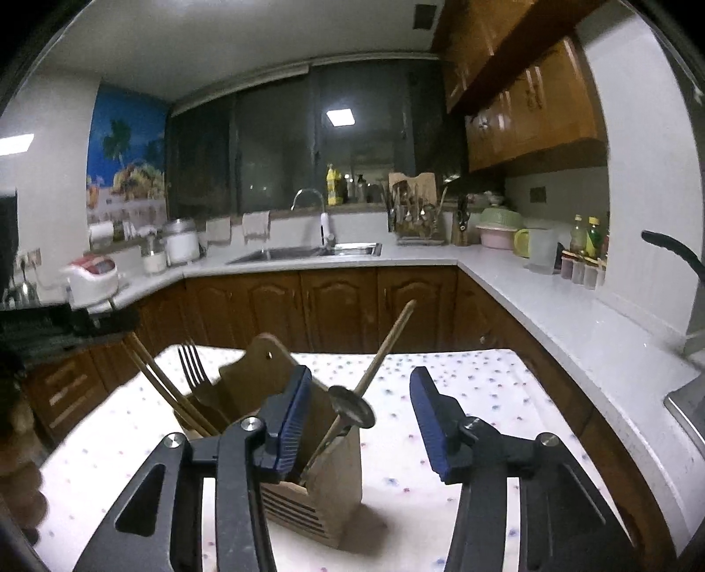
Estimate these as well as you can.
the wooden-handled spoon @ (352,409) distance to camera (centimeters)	14.1
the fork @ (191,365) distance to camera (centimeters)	20.3
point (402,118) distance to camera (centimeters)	155.2
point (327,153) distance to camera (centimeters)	167.5
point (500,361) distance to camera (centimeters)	44.2
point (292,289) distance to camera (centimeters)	124.2
